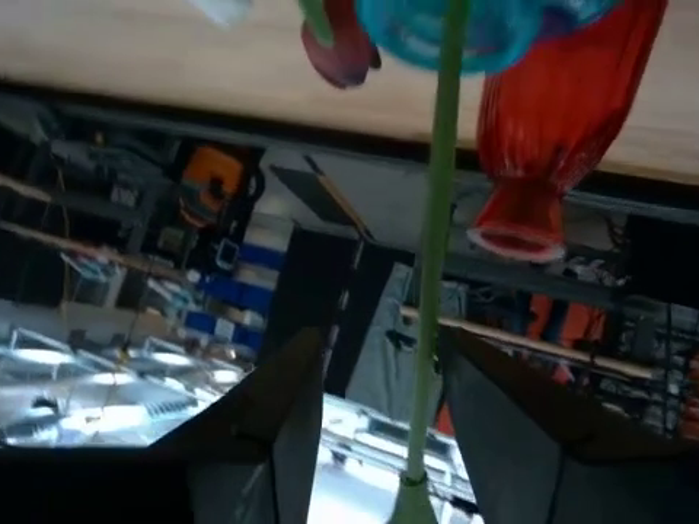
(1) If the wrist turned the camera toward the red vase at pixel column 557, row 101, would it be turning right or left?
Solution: right
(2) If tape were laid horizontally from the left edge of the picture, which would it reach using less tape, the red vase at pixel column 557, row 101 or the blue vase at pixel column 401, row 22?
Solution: the blue vase
